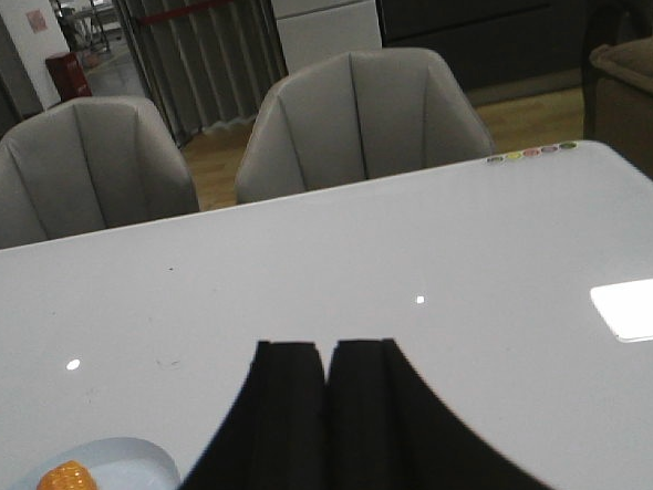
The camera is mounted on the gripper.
Which is closer to where the photo was taken from, the surface at (652,154) or the surface at (381,261)?
The surface at (381,261)
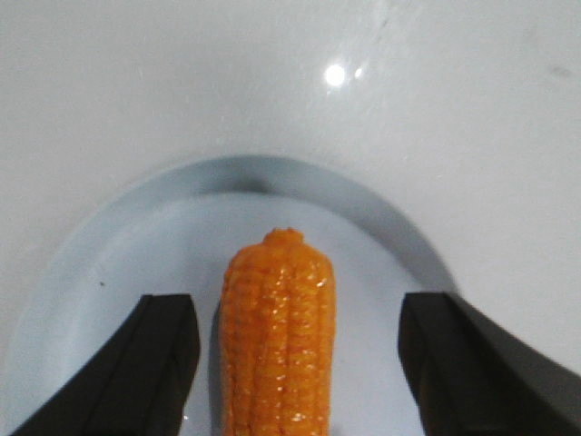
Which is closer to where the photo was taken from, the surface at (76,177) or the surface at (175,390)?
The surface at (175,390)
